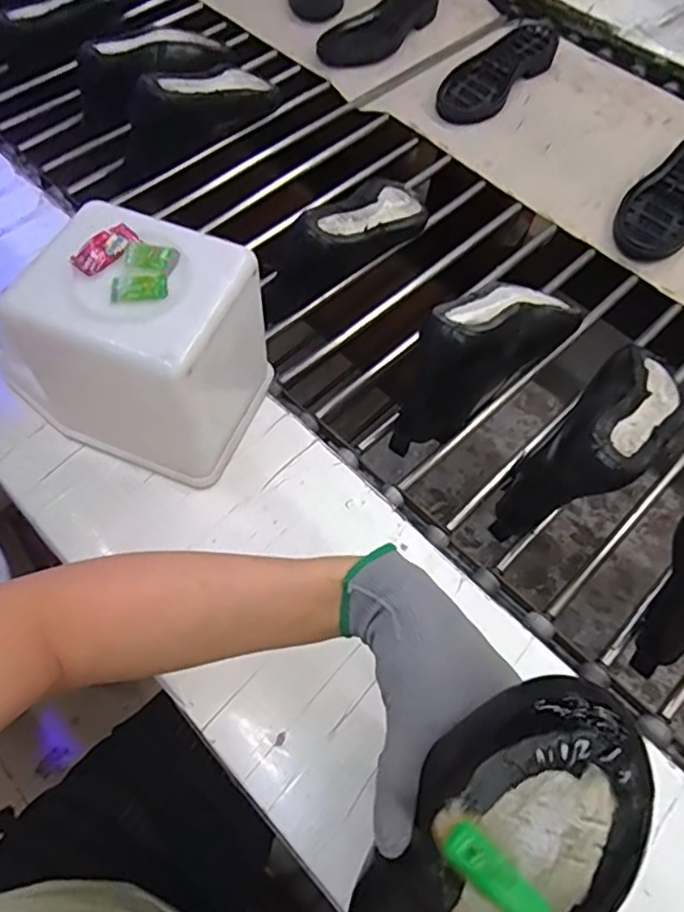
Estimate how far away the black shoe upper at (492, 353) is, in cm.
60.1
